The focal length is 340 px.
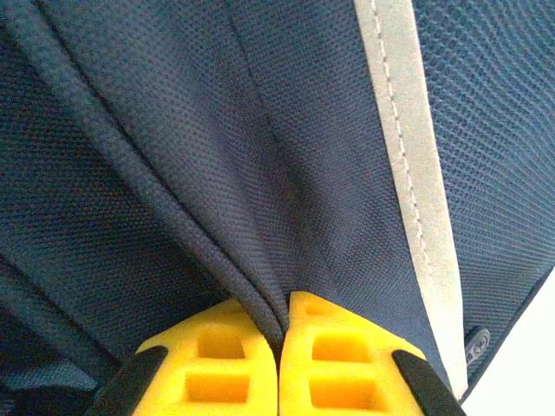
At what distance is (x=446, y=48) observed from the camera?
0.256 ft

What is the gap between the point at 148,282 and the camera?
81mm

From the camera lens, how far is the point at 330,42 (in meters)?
0.07

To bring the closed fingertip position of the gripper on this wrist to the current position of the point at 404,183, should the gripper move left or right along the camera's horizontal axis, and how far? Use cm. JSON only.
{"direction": "right", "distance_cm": 3.4}

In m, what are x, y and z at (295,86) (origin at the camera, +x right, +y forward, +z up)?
(0.004, 0.076, 0.027)

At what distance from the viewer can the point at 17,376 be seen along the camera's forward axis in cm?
8.5

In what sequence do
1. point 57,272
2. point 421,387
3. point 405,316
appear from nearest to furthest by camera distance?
point 421,387
point 57,272
point 405,316

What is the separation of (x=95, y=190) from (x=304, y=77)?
5.2 cm

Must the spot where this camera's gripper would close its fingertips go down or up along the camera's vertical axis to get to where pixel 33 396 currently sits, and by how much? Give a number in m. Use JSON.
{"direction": "down", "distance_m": 0.020}

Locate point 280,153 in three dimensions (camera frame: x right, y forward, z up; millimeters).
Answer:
(1, 83, 13)

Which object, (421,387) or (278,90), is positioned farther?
(278,90)

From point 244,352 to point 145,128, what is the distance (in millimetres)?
44

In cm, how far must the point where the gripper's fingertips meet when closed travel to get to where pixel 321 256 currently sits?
2.0

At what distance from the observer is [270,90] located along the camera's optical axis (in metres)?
0.08

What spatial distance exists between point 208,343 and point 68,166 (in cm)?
4.6

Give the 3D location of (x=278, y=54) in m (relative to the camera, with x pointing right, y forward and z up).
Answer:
(0.001, 0.073, 0.033)

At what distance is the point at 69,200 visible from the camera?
71 millimetres

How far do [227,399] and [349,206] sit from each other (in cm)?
5.5

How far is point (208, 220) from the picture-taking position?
6.1 cm

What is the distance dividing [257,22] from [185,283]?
62 millimetres

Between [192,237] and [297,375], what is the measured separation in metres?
0.03

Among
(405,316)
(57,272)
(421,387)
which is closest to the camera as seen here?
(421,387)

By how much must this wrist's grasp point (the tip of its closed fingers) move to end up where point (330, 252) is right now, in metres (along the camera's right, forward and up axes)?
(0.015, 0.002, 0.017)

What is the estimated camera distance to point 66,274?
74 millimetres

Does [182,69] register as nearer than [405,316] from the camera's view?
Yes

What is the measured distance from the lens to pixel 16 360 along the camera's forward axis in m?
0.08
